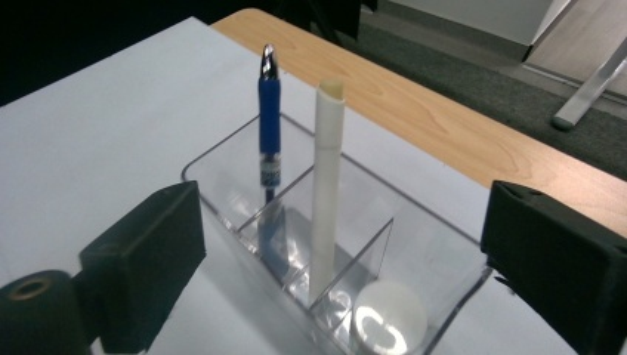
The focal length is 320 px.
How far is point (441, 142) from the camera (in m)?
0.312
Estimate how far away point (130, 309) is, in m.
0.062
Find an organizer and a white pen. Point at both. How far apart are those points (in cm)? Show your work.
Organizer: at (224, 153), depth ≈ 16.4 cm
White pen: at (326, 194), depth ≈ 15.3 cm
Difference in the image plane ≈ 5.6 cm
Depth difference = 16.4 − 15.3 = 1.1 cm
Distance = √(difference in the image plane² + depth difference²) = √(5.6² + 1.1²) = 5.7 cm
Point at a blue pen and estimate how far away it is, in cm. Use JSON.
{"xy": [269, 111], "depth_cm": 16.2}
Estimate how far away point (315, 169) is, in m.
0.149
